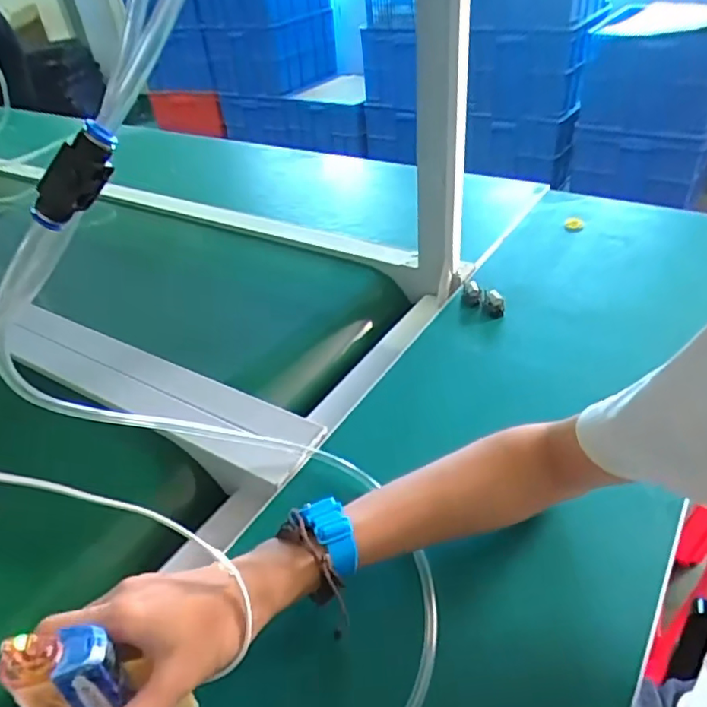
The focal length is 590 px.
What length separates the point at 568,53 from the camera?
2.02 metres

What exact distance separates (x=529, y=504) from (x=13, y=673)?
326mm

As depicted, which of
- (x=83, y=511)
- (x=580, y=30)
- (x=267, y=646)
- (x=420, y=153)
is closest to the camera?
(x=267, y=646)

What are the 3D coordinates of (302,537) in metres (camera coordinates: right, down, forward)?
(-0.033, 0.117, 0.376)

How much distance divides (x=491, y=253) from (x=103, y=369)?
1.663ft

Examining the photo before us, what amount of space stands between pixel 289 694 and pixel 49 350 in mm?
513

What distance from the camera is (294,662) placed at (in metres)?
0.39

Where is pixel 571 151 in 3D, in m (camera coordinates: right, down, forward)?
(0.834, -0.773, 2.254)

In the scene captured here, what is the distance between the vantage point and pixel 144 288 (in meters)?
0.93

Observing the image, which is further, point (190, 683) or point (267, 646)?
point (267, 646)

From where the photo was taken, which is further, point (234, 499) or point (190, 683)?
point (234, 499)

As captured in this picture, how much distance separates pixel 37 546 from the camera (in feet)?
1.79

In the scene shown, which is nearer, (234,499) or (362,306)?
(234,499)

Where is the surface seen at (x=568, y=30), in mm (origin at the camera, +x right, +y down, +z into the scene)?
(719, -1083, 1970)

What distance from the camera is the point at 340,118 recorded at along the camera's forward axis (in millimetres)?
2537

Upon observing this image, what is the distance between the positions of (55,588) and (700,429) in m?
0.53

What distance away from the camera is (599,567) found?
41.9 centimetres

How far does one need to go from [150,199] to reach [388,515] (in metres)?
0.86

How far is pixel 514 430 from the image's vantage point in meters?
0.44

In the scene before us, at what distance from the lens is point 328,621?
0.40 m

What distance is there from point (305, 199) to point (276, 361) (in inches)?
12.75

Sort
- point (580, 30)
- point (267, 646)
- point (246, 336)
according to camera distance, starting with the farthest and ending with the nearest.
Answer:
1. point (580, 30)
2. point (246, 336)
3. point (267, 646)

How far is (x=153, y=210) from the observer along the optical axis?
3.395 feet
